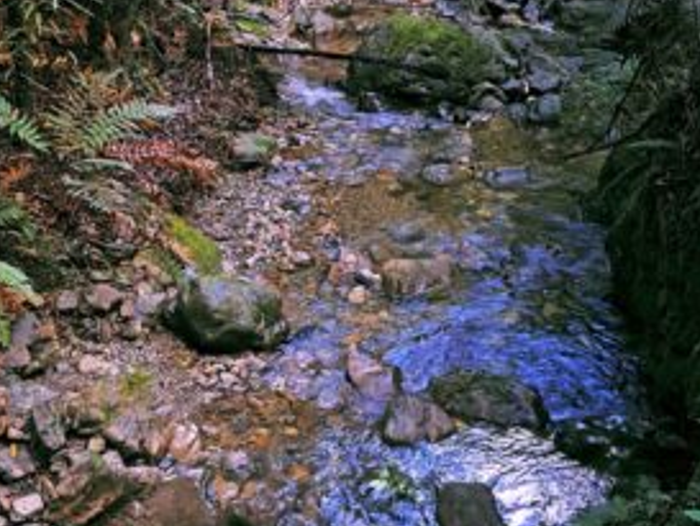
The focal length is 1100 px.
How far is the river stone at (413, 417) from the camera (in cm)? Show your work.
Endpoints: (379, 423), (455, 423)
True span: about 31.5 cm
Span in the image = 455 - 379 = 76 px
Distance from the camera = focal length * true span / span in the image = 1100 * 31.5 / 76 = 455.9 cm
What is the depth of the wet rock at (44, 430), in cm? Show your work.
Endpoints: (37, 404), (49, 464)
True span: about 22.6 cm
Span in the image = sqrt((49 - 37)^2 + (464 - 404)^2) = 61 px
Distance from the camera = focal length * true span / span in the image = 1100 * 22.6 / 61 = 407.5 cm
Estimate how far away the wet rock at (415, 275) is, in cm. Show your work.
Endpoints: (380, 277), (451, 277)
True span: about 36.5 cm
Span in the image = 451 - 380 = 71 px
Distance from the camera = focal length * true span / span in the image = 1100 * 36.5 / 71 = 565.5 cm
